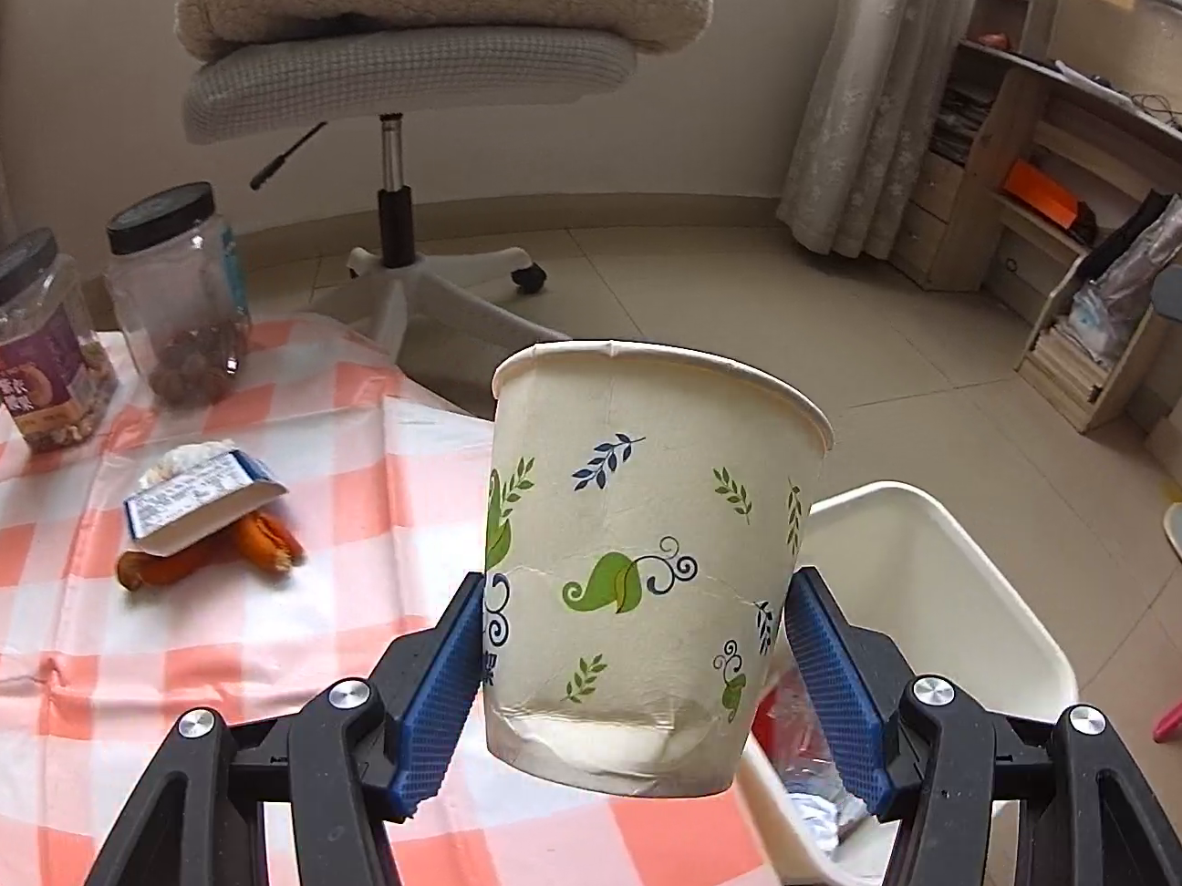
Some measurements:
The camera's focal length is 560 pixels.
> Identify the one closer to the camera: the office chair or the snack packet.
The snack packet.
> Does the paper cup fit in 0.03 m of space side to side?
No.
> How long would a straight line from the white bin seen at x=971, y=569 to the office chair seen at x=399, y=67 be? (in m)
roughly 0.583 m
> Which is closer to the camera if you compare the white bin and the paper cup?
The paper cup is nearer the lens.
